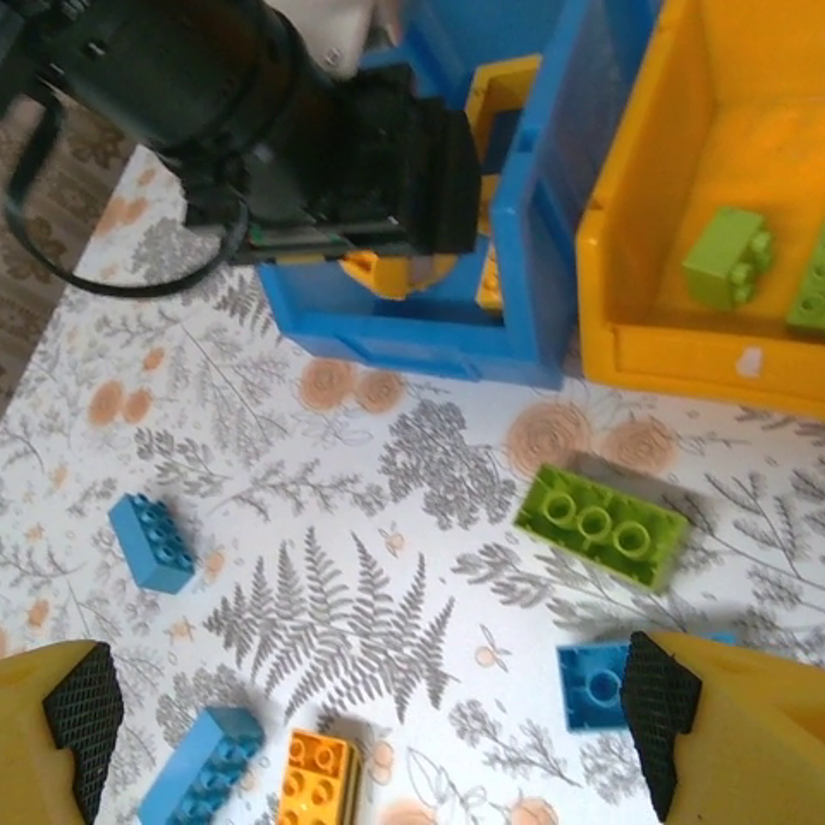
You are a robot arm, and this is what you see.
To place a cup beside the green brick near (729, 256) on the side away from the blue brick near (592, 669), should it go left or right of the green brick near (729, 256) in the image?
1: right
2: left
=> 1
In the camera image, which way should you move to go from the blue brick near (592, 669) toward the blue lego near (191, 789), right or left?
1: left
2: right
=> 1
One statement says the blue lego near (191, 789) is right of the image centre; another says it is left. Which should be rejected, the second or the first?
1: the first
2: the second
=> 1
